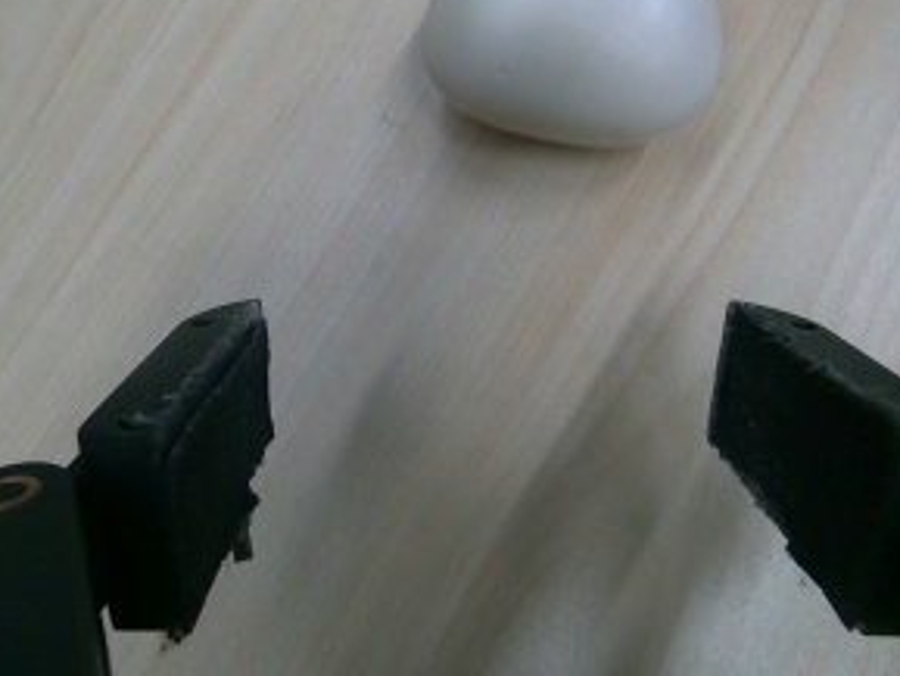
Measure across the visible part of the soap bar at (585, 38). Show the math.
True size ≈ 5.0 cm
Edge pixels: (425, 38), (720, 38)
Size in pixels = 720 − 425 = 295 px
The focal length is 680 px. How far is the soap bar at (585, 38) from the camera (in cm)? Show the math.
Depth = focal length × true size / size in pixels = 680 × 5.0 / 295 = 11.5 cm
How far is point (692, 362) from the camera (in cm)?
12.4
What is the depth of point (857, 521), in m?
0.07
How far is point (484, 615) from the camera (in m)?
0.12
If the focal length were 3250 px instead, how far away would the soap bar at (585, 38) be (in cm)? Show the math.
Depth = focal length × true size / size in pixels = 3250 × 5.0 / 295 = 55.1 cm
